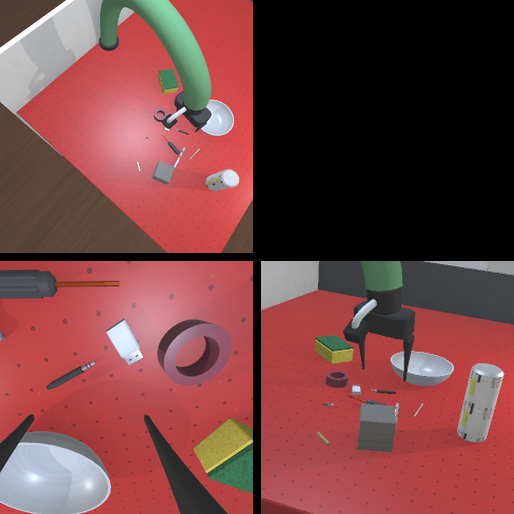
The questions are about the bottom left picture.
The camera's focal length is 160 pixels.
Question: Side of the bowl @ (51, 476) with respect to the end effector: left or right?
Answer: left

Question: To aim straight at the roll of tape @ (207, 360), how far up or down in the gripper frame should the gripper travel in meters?
Answer: 0.050 m up

Question: You're looking through the wrist camera. How would you move to aim straight at the plug @ (69, 376) in meters?
Answer: 0.018 m to the left; 0.034 m up

Question: How far forward along the gripper's pointing direction does the roll of tape @ (207, 360) sit relative to the gripper's fingertips in meters?
Answer: 0.005 m

Question: What forward advance puts the fingertips level with the bowl @ (51, 476) in meters?
Answer: 0.041 m

Question: With respect to the gripper, is the roll of tape @ (207, 360) located on the left or on the right?
Answer: right

Question: For the gripper to line up with the bowl @ (51, 476), what vertical move in the gripper's own frame is needed in meters?
Answer: 0.126 m down

